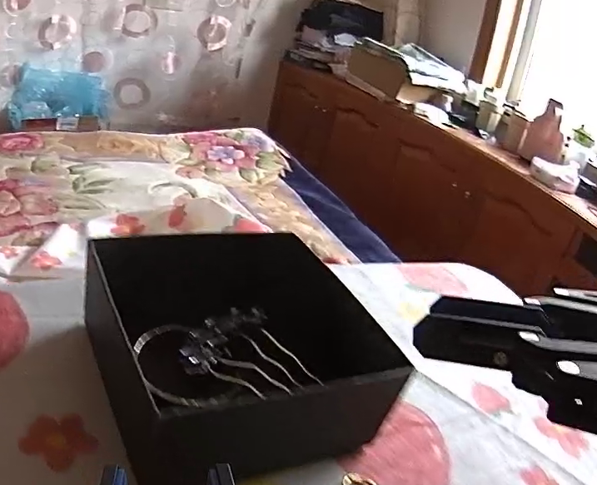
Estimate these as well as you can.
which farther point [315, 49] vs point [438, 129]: Point [315, 49]
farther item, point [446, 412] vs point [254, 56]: Point [254, 56]
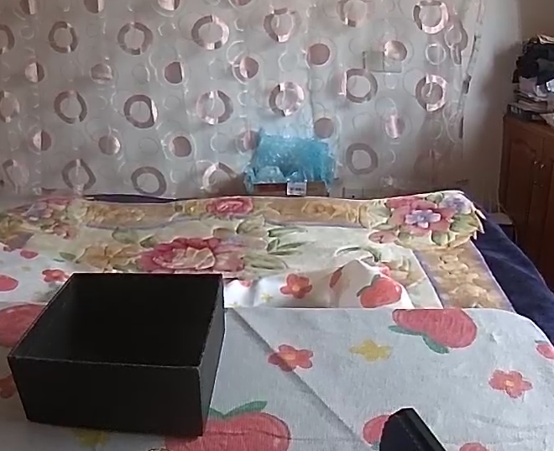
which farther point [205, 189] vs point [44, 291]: Point [205, 189]
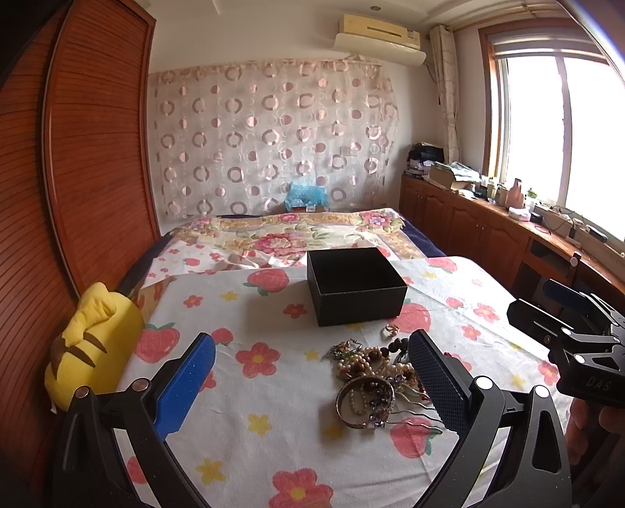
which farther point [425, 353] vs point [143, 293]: Point [143, 293]
